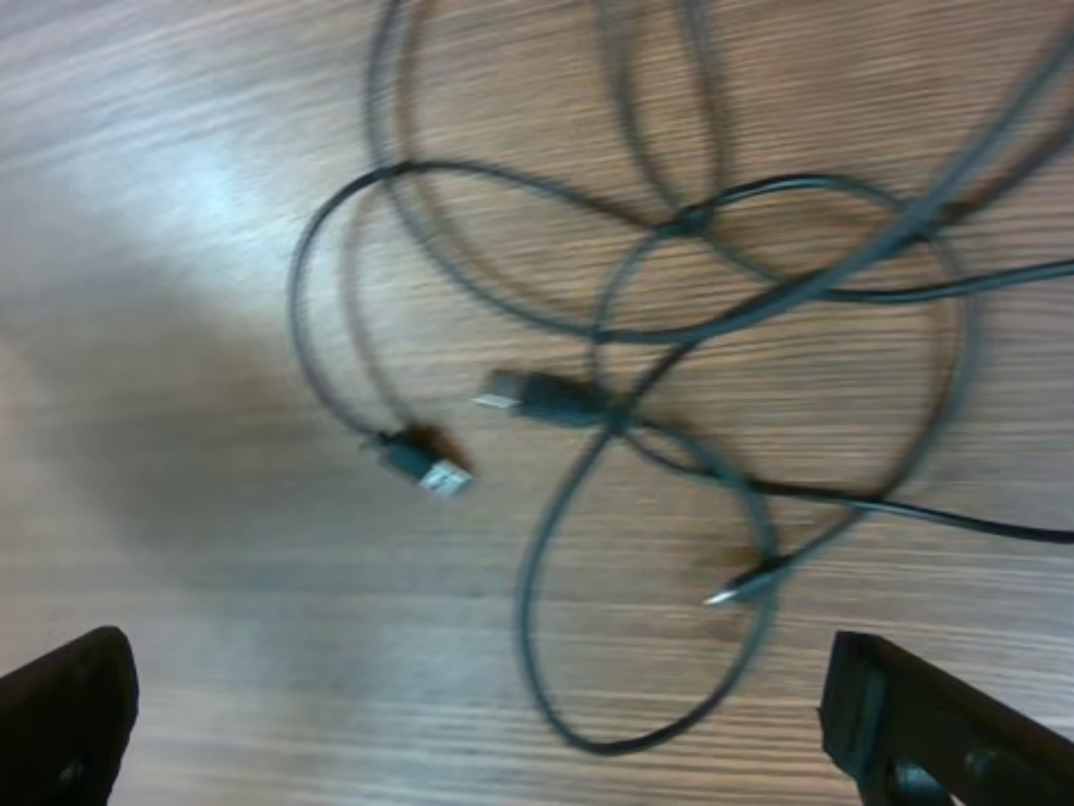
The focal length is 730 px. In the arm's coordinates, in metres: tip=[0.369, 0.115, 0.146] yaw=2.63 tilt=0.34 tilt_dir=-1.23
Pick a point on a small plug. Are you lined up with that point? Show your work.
Small plug: at (551, 399)
Going straight down, the gripper lands at: (616, 414)
Offset right in the picture ≈ -0.023 m
Offset up in the picture ≈ 0.003 m
Picture right, in the arm's axes = (cos(yaw), sin(yaw)) = (cos(2.63), sin(2.63)) = (-0.872, 0.490)
Picture up, in the arm's axes = (-sin(yaw), cos(yaw)) = (-0.490, -0.872)
Move = offset right * picture right + offset up * picture up = -0.023 * (-0.872, 0.490) + 0.003 * (-0.490, -0.872) = (0.019, -0.014) m
Target = tip + move = (0.369, 0.115) + (0.019, -0.014) = (0.388, 0.101) m
Distance to move = sqrt(0.019^2 + (-0.014)^2) = 0.024 m
Lined up (within 0.02 m)? 0.024 >= 0.02, so no
